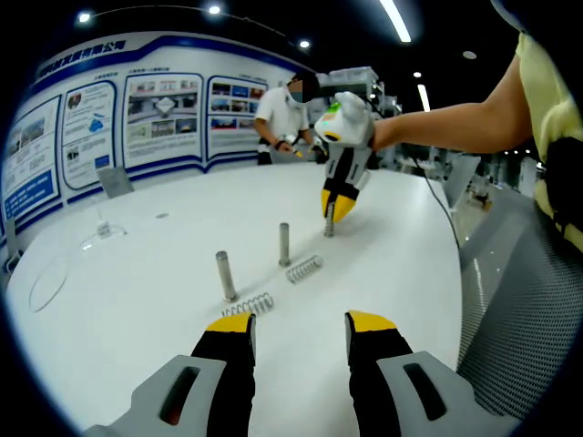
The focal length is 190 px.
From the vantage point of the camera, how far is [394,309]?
175mm

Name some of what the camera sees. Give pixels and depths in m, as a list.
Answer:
- person [283, 119]: 1.315 m

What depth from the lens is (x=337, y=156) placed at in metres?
0.31

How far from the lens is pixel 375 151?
0.27 m

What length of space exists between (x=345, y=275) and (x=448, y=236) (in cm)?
30.4

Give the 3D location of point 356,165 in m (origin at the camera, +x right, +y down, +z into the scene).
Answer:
(0.094, -0.092, 0.281)

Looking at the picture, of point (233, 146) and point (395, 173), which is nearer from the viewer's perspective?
point (395, 173)

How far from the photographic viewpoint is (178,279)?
210 mm

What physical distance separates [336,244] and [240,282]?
166 mm

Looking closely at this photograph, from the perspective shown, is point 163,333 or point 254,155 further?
point 254,155

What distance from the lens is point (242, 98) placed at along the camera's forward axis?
208.2 cm

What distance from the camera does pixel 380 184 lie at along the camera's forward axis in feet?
2.70

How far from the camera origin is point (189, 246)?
0.29 m

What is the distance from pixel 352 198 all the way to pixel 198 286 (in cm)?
25.3

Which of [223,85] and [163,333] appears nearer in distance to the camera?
[163,333]

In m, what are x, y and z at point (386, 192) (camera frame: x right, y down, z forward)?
(0.343, -0.120, 0.673)

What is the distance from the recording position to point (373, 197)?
0.59 m

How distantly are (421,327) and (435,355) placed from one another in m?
0.04
